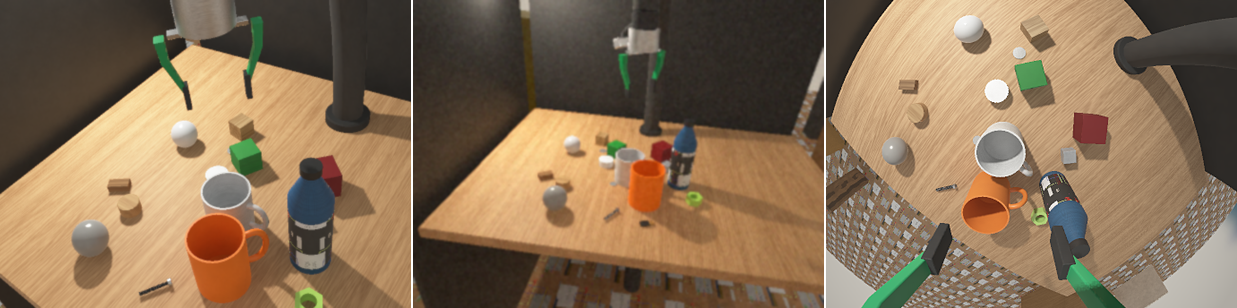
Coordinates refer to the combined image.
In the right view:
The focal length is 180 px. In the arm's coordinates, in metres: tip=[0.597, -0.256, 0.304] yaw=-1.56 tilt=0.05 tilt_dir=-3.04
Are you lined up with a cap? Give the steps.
Cap: pixel (996, 90)
Going straight down, the gripper lands at: (1008, 143)
Gap right in the image: about -0.023 m
Gap up in the image: about 0.107 m
Image right, in the arm's axes = (cos(yaw), sin(yaw)) = (cos(-1.56), sin(-1.56)) = (0.011, -1.000)
Image up, in the arm's axes = (-sin(yaw), cos(yaw)) = (1.000, 0.011)
Move = gap right * image right + gap up * image up = -0.023 * (0.011, -1.000) + 0.107 * (1.000, 0.011) = (0.107, 0.024) m
Goal = tip + move = (0.597, -0.256) + (0.107, 0.024) = (0.704, -0.232) m
Distance to move = sqrt(0.107^2 + 0.024^2) = 0.110 m
Lined up (within 0.02 m)? 0.110 >= 0.02, so no
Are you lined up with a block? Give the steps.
Block: pixel (1068, 155)
Going straight down, the gripper lands at: (1008, 143)
Gap right in the image: about 0.121 m
Gap up in the image: about -0.016 m
Image right, in the arm's axes = (cos(yaw), sin(yaw)) = (cos(-1.56), sin(-1.56)) = (0.011, -1.000)
Image up, in the arm's axes = (-sin(yaw), cos(yaw)) = (1.000, 0.011)
Move = gap right * image right + gap up * image up = 0.121 * (0.011, -1.000) + (-0.016) * (1.000, 0.011) = (-0.015, -0.121) m
Goal = tip + move = (0.597, -0.256) + (-0.015, -0.121) = (0.582, -0.377) m
Distance to move = sqrt((-0.015)^2 + (-0.121)^2) = 0.122 m
Lined up (within 0.02 m)? 0.122 >= 0.02, so no
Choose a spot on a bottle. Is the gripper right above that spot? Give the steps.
Bottle: pixel (1065, 210)
Going straight down, the gripper lands at: (1008, 143)
Gap right in the image: about 0.089 m
Gap up in the image: about -0.066 m
Image right, in the arm's axes = (cos(yaw), sin(yaw)) = (cos(-1.56), sin(-1.56)) = (0.011, -1.000)
Image up, in the arm's axes = (-sin(yaw), cos(yaw)) = (1.000, 0.011)
Move = gap right * image right + gap up * image up = 0.089 * (0.011, -1.000) + (-0.066) * (1.000, 0.011) = (-0.065, -0.090) m
Goal = tip + move = (0.597, -0.256) + (-0.065, -0.090) = (0.532, -0.346) m
Distance to move = sqrt((-0.065)^2 + (-0.090)^2) = 0.111 m
Lined up (within 0.02 m)? 0.111 >= 0.02, so no
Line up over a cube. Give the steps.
Cube: pixel (1030, 75)
Going straight down, the gripper lands at: (1008, 143)
Gap right in the image: about 0.037 m
Gap up in the image: about 0.134 m
Image right, in the arm's axes = (cos(yaw), sin(yaw)) = (cos(-1.56), sin(-1.56)) = (0.011, -1.000)
Image up, in the arm's axes = (-sin(yaw), cos(yaw)) = (1.000, 0.011)
Move = gap right * image right + gap up * image up = 0.037 * (0.011, -1.000) + 0.134 * (1.000, 0.011) = (0.134, -0.036) m
Goal = tip + move = (0.597, -0.256) + (0.134, -0.036) = (0.731, -0.292) m
Distance to move = sqrt(0.134^2 + (-0.036)^2) = 0.139 m
Already lined up (within 0.02 m)? 0.139 >= 0.02, so no
